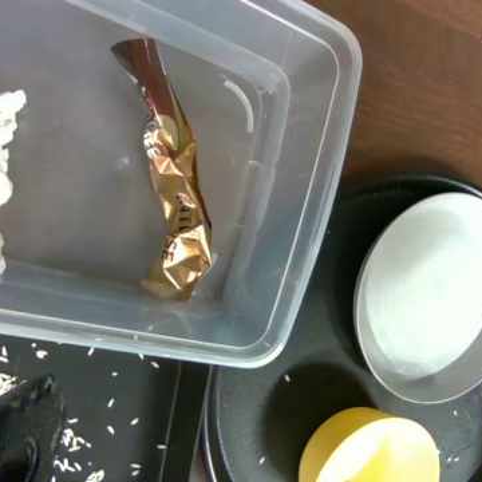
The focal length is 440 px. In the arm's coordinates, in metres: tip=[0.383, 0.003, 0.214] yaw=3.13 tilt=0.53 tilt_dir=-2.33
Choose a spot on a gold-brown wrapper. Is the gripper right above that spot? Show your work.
Gold-brown wrapper: pixel (184, 263)
Going straight down, the gripper lands at: (162, 271)
Offset right in the picture: about 0.013 m
Offset up in the picture: about 0.005 m
Picture right, in the arm's axes = (cos(yaw), sin(yaw)) = (cos(3.13), sin(3.13)) = (-1.000, 0.012)
Picture up, in the arm's axes = (-sin(yaw), cos(yaw)) = (-0.012, -1.000)
Move = offset right * picture right + offset up * picture up = 0.013 * (-1.000, 0.012) + 0.005 * (-0.012, -1.000) = (-0.013, -0.005) m
Target = tip + move = (0.383, 0.003) + (-0.013, -0.005) = (0.370, -0.002) m
Length of the move = sqrt((-0.013)^2 + (-0.005)^2) = 0.014 m
Lined up (within 0.02 m)? 0.014 < 0.02, so yes
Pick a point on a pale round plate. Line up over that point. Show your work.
Pale round plate: pixel (439, 293)
Going straight down, the gripper lands at: (162, 271)
Offset right in the picture: about 0.250 m
Offset up in the picture: about -0.036 m
Picture right, in the arm's axes = (cos(yaw), sin(yaw)) = (cos(3.13), sin(3.13)) = (-1.000, 0.012)
Picture up, in the arm's axes = (-sin(yaw), cos(yaw)) = (-0.012, -1.000)
Move = offset right * picture right + offset up * picture up = 0.250 * (-1.000, 0.012) + (-0.036) * (-0.012, -1.000) = (-0.250, 0.039) m
Target = tip + move = (0.383, 0.003) + (-0.250, 0.039) = (0.133, 0.042) m
Length of the move = sqrt((-0.250)^2 + 0.039^2) = 0.253 m
Lined up already (within 0.02 m)? 0.253 >= 0.02, so no
